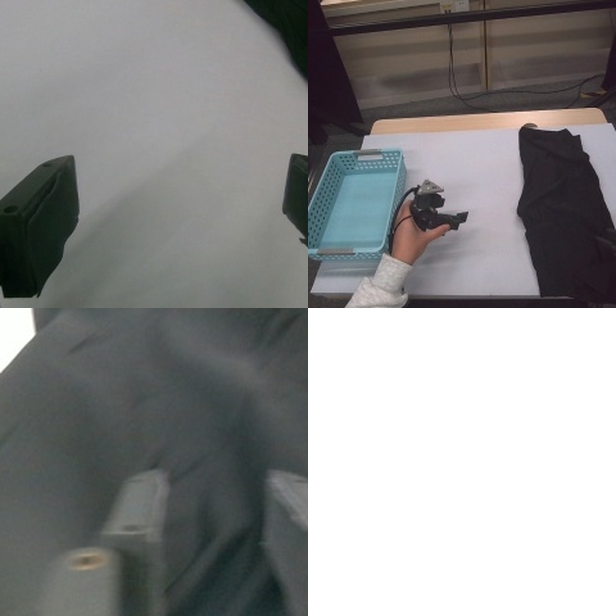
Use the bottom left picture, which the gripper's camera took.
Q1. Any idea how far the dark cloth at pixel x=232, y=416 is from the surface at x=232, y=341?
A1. 0.055 meters

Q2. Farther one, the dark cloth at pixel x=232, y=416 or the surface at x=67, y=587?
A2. the dark cloth at pixel x=232, y=416

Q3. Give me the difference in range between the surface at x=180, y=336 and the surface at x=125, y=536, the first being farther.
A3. 0.150 meters

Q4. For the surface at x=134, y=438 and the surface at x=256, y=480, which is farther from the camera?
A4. the surface at x=134, y=438

